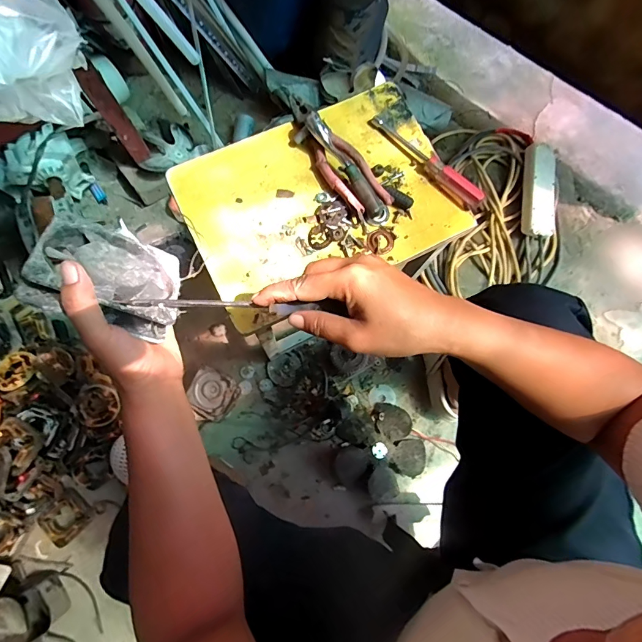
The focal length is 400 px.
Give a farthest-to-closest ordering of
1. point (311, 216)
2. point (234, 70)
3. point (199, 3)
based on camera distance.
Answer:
point (234, 70), point (199, 3), point (311, 216)

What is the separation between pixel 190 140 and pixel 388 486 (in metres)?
0.91

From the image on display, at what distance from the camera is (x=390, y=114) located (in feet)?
1.76

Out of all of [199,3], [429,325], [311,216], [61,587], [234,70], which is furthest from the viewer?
[234,70]

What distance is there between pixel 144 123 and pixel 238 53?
275 millimetres

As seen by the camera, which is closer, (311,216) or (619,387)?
(619,387)

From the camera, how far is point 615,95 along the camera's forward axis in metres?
0.87

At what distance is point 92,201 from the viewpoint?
948mm

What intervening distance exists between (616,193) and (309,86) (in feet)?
2.70

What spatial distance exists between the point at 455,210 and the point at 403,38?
0.87m

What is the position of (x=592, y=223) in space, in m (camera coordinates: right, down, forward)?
(0.664, -0.238, 0.982)

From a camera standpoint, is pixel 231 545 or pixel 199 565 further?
pixel 231 545

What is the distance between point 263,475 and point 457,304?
2.203 feet

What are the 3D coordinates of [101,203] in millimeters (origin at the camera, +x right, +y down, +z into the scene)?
(-520, -279, 951)

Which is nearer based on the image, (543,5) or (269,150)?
(269,150)

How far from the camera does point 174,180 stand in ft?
1.61

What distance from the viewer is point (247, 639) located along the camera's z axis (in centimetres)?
32.2

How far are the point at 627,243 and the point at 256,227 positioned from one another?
943mm

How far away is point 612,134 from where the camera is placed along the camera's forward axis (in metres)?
1.03

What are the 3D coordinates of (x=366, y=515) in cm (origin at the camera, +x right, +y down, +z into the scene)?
(8.9, 38.0, 78.3)

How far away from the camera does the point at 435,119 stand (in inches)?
38.03

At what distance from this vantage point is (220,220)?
491 mm

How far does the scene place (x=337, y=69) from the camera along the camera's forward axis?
907mm
